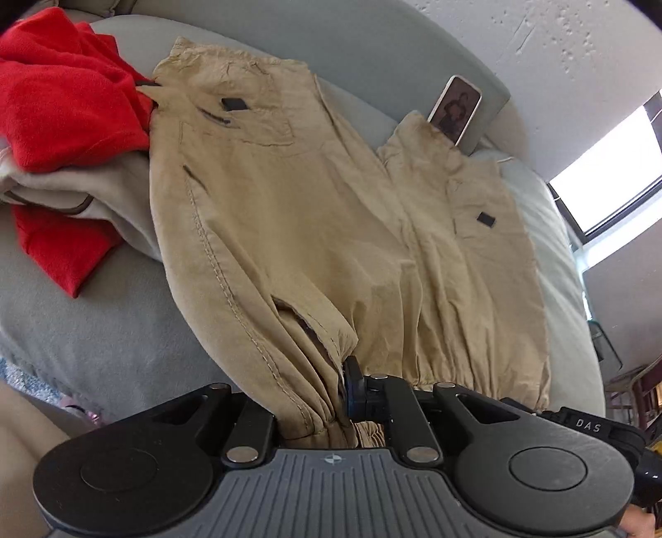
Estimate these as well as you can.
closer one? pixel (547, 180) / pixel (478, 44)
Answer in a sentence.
For pixel (547, 180) versus pixel (478, 44), closer to the camera is pixel (478, 44).
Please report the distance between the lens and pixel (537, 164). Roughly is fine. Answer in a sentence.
The z-distance from the camera to pixel (537, 164) is 29 inches.
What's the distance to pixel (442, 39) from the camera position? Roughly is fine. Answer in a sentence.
The distance between the lens and pixel (442, 39) is 18 inches.
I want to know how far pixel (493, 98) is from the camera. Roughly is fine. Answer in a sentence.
The photo places pixel (493, 98) at a depth of 21 inches.
